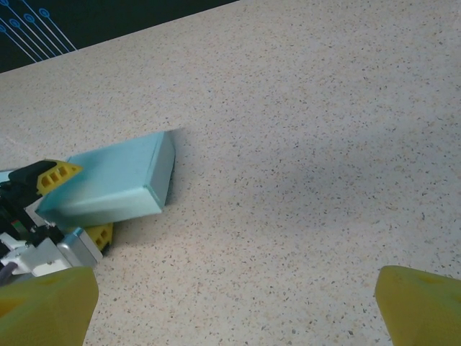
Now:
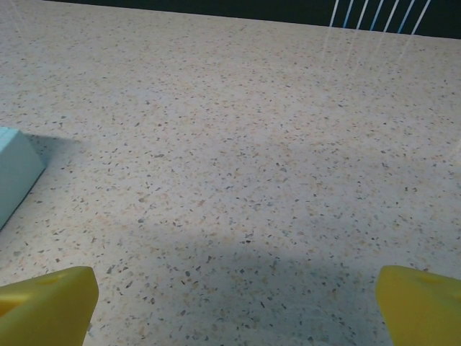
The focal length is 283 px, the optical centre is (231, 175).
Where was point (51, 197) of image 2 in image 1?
[188, 160]
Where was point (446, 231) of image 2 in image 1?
[405, 105]
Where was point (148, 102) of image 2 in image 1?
[209, 91]
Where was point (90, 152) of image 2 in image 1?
[193, 131]
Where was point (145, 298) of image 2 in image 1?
[257, 186]
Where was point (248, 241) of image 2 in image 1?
[296, 146]
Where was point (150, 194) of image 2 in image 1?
[237, 141]
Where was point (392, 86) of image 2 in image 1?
[364, 16]
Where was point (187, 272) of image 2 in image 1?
[272, 169]
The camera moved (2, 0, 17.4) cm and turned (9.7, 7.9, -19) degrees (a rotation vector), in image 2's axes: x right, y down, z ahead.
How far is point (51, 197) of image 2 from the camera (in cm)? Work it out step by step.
Match in image 1: (188, 160)
Lens distortion: small
Without the rotation = (188, 160) rotated by (-9.7, -7.9, 19) degrees = (147, 187)
Parallax in x = 147 − 51 = 96 px
Pixels from centre = 147 − 231 = -84 px
Depth = (focal length × move right − pixels from centre × move ahead) / parallax = (283 × 2 − (-84) × 17.4) / 96 = (566 − (-1461.6)) / 96 = 2027.6 / 96 = 21.1 cm
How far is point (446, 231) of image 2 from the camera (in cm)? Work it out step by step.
Match in image 1: (405, 105)
Lens distortion: small
Without the rotation = (405, 105) rotated by (-9.7, -7.9, 19) degrees = (359, 206)
Parallax in x = 359 − 446 = -87 px
Pixels from centre = 359 − 231 = 128 px
Depth = (focal length × move right − pixels from centre × move ahead) / parallax = (283 × 2 − 128 × 17.4) / (-87) = (566 − 2227.2) / (-87) = -1661.2 / (-87) = 19.1 cm
